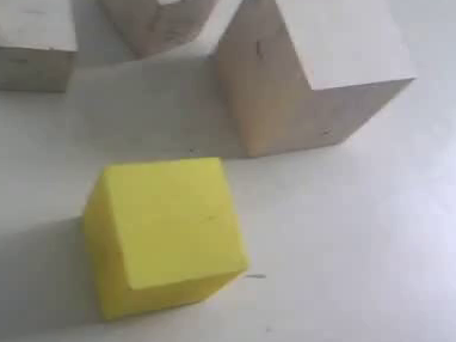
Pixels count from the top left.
[request] The slightly smaller wood cube at (31, 26) is the destination. Which way should the small wood cube at (313, 56) be pushed: left or right?
[A] right [B] left
[reply] B
[request] which direction does the slightly smaller wood cube at (31, 26) need to be dragged to reach the yellow cube at (164, 242), right or left?
[A] right [B] left
[reply] A
[request] In the image, to move the yellow cube at (164, 242) to the slightly smaller wood cube at (31, 26), is the direction down or up?
[A] up [B] down
[reply] A
[request] Is the yellow cube at (164, 242) more than 20 centimetres wide?
[A] No [B] Yes
[reply] A
